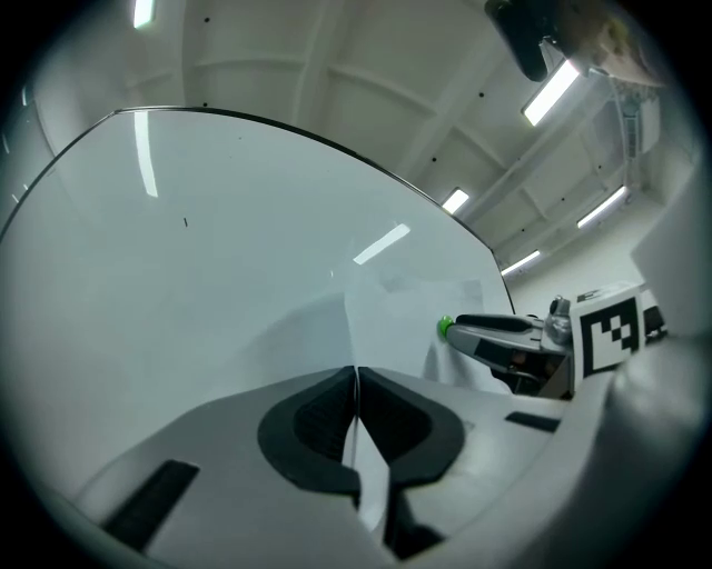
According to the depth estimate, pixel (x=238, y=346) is 9.7 cm from the camera.
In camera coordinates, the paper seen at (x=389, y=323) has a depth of 16.4 cm.
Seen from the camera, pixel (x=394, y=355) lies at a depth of 15.1 cm.
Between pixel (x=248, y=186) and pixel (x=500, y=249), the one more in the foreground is pixel (x=248, y=186).
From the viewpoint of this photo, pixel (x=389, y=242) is 22.0 cm away.
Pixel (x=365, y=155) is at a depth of 206.6 cm.
